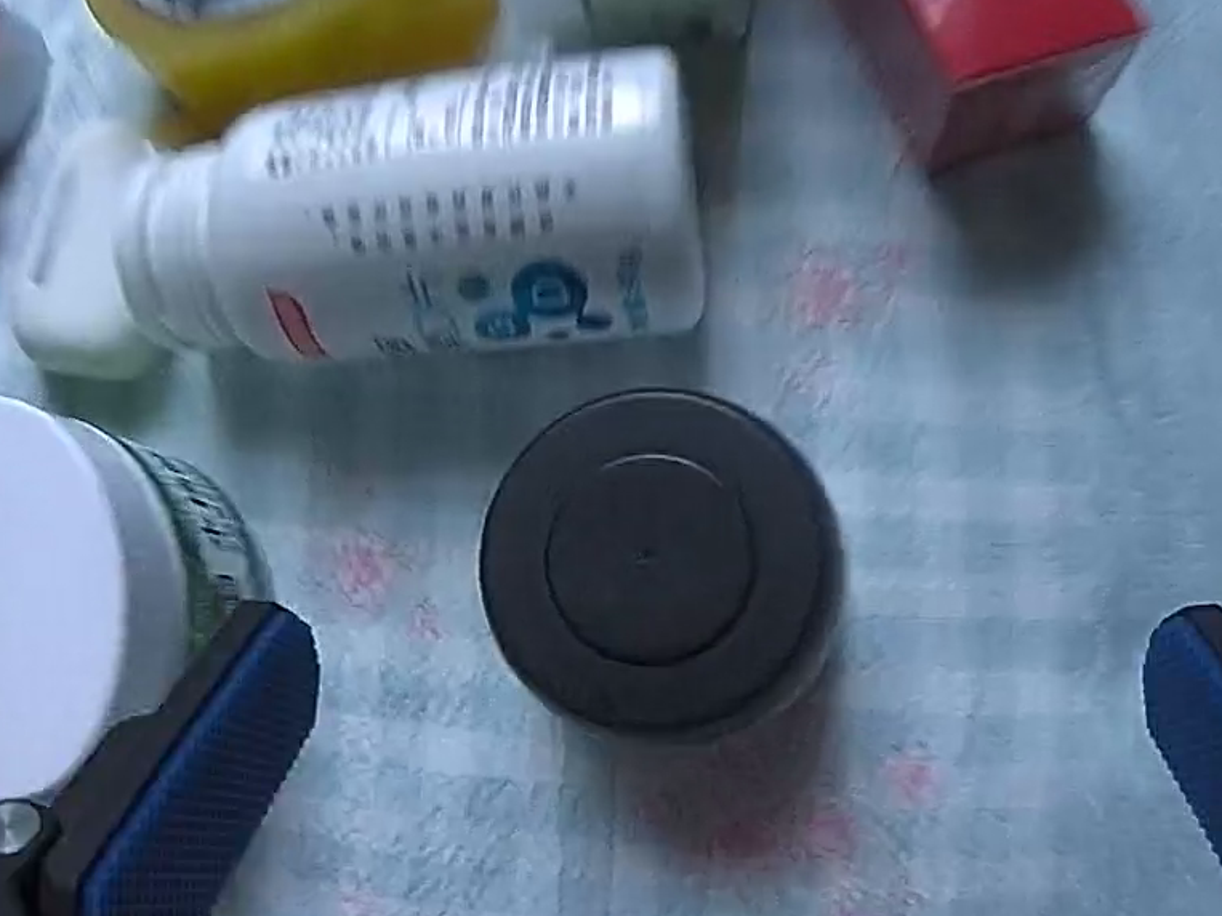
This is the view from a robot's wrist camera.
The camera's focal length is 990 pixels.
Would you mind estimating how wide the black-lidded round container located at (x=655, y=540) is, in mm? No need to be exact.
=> 50
